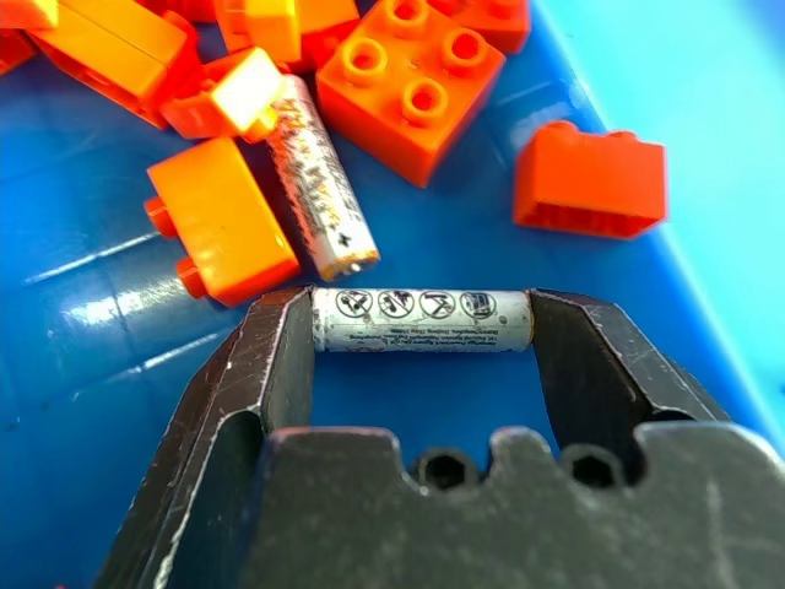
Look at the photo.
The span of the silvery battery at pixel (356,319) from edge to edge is 1.3 centimeters.
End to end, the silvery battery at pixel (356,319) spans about 4.7 centimeters.
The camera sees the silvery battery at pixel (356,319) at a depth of 10.4 centimeters.
